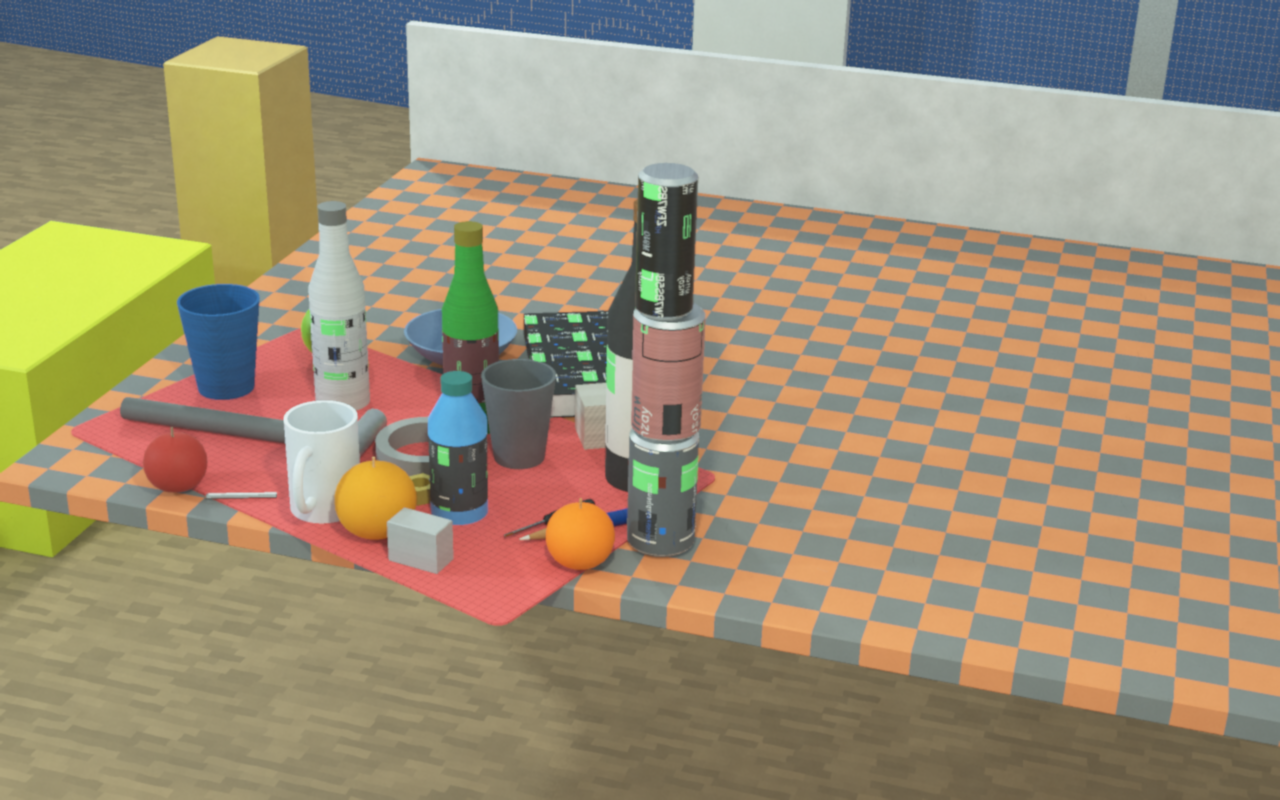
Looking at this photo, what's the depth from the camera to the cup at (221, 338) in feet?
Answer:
6.3
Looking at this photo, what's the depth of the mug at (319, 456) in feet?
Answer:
5.6
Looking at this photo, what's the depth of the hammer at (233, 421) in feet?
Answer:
6.1
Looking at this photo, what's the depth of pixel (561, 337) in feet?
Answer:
6.8
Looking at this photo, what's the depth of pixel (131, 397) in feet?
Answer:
6.3
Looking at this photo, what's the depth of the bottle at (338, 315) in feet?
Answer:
6.2
